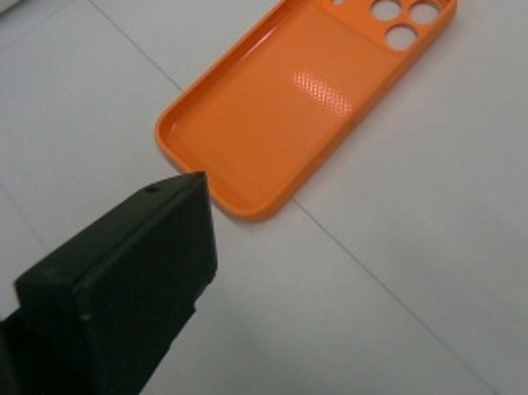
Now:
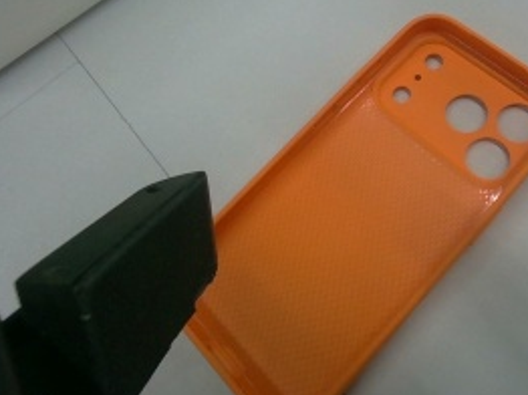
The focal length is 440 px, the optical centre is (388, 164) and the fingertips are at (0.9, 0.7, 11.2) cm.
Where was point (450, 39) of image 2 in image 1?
out of view
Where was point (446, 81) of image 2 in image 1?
out of view
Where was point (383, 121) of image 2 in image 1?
[323, 17]
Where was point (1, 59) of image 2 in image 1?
out of view
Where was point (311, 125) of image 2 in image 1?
[267, 19]
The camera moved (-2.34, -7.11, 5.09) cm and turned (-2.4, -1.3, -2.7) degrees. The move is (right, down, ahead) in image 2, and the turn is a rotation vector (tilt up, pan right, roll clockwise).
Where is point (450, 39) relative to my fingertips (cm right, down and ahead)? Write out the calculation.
In image 1: out of view, so can't triangulate
Depth ≈ 18.7 cm
Right of the camera = (x - centre x) · depth / focal length = (450 - 388) · 18.7 / 440 = 2.6 cm
Down from the camera = (y - centre y) · depth / focal length = (39 - 164) · 18.7 / 440 = -5.3 cm
From the fingertips = (right, down, depth) - fingertips = (2.6, -5.3, 18.7) - (0.9, 0.7, 11.2) = (1.7, -6.0, 7.5) cm
Is that point where the fingertips would close? no
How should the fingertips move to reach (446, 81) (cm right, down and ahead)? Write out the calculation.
In image 1: out of view, so can't triangulate
Depth ≈ 18.2 cm
Right of the camera = (x - centre x) · depth / focal length = (446 - 388) · 18.2 / 440 = 2.4 cm
Down from the camera = (y - centre y) · depth / focal length = (81 - 164) · 18.2 / 440 = -3.4 cm
From the fingertips = (right, down, depth) - fingertips = (2.4, -3.4, 18.2) - (0.9, 0.7, 11.2) = (1.5, -4.1, 7.0) cm
Is that point where the fingertips would close? no
